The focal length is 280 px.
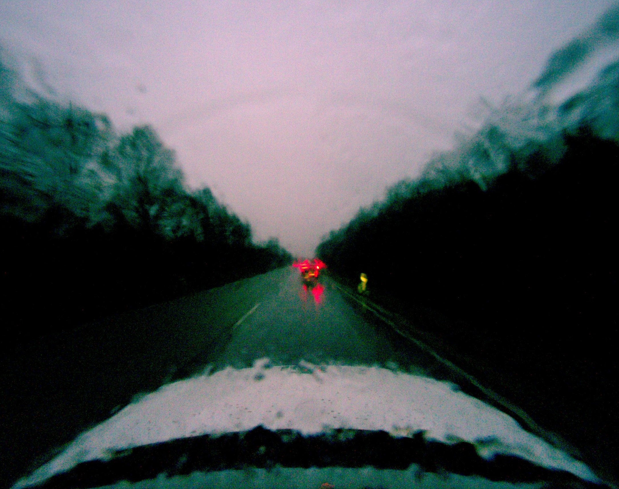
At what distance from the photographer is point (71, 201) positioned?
1549 cm

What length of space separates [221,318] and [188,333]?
1.87m

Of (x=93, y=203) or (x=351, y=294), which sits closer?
(x=351, y=294)

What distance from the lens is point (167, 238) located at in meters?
21.4

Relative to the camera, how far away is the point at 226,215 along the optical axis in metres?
40.2

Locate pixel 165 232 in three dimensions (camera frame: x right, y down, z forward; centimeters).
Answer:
(-1108, -89, 2107)

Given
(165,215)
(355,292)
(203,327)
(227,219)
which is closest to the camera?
(203,327)

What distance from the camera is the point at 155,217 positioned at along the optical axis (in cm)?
2343

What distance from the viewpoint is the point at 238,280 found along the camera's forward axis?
915 inches

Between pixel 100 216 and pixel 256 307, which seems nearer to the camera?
pixel 256 307

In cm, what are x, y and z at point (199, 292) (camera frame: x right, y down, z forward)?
(-582, 257, 1439)

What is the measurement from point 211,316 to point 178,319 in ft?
2.90

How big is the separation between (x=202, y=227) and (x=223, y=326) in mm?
26450

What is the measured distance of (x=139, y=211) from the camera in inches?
897

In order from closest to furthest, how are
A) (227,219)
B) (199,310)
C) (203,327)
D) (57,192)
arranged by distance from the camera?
(203,327) < (199,310) < (57,192) < (227,219)

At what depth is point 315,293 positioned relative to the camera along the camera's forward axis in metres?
23.4

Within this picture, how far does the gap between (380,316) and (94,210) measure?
16.1 meters

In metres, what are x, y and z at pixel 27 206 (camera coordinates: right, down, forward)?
(-11.00, -1.44, 10.53)

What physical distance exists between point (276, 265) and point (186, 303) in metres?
54.4

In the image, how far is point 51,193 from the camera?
16.1 m

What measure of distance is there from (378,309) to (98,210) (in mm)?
15960

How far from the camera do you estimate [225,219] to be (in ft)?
132

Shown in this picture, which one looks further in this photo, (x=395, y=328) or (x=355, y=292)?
(x=355, y=292)
